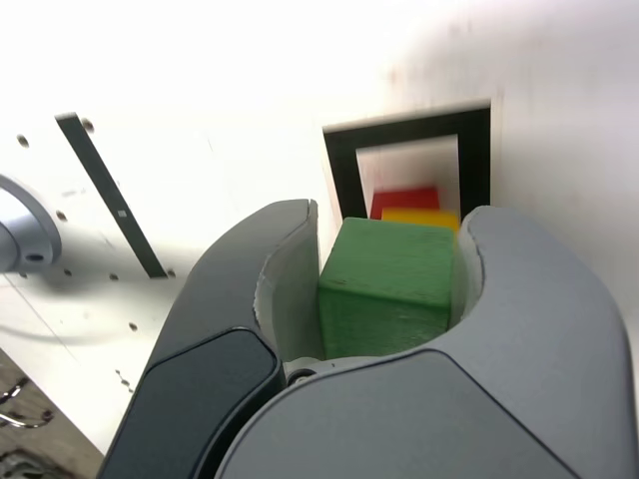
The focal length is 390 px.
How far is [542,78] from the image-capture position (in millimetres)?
204

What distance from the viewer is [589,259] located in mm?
258

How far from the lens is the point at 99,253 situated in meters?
0.351

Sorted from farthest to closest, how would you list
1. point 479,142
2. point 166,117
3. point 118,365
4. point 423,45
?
point 118,365 > point 166,117 > point 479,142 > point 423,45

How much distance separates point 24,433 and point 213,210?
122.24 inches

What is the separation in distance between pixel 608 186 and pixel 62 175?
383 mm

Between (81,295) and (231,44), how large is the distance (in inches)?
11.96

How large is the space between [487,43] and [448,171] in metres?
0.073

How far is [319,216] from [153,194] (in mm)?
131

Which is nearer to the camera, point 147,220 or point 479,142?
point 479,142

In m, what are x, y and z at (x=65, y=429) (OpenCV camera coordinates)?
(-1.519, 1.147, 2.334)

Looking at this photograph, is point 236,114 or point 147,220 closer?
point 236,114

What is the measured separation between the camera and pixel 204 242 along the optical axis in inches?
12.48

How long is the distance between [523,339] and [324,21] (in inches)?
7.92

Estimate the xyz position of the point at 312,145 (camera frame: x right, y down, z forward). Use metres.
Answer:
(-0.003, -0.061, 0.251)

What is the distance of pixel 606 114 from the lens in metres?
0.208

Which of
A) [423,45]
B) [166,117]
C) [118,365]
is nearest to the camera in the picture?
[423,45]

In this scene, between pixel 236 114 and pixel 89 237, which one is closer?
pixel 236 114

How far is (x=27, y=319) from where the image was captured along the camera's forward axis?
1.436 ft

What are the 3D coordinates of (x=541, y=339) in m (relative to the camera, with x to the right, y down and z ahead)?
(0.036, 0.016, 0.061)

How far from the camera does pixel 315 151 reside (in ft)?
0.829

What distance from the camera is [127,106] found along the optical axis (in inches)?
10.26

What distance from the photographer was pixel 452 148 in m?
0.234
